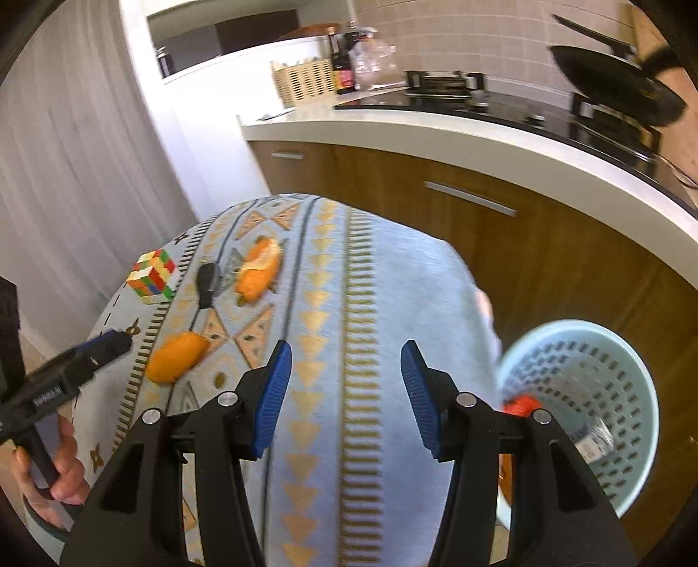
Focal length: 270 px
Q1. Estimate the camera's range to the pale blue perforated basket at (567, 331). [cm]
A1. 24.6 centimeters.

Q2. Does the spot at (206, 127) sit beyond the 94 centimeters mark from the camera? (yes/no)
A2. No.

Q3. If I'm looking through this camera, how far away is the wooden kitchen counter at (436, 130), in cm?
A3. 29.9 centimeters.

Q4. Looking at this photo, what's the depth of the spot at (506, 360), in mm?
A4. 245 millimeters.

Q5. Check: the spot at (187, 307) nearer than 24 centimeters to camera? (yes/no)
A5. No.

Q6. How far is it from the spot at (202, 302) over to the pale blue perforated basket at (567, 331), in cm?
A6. 45.7 centimeters.

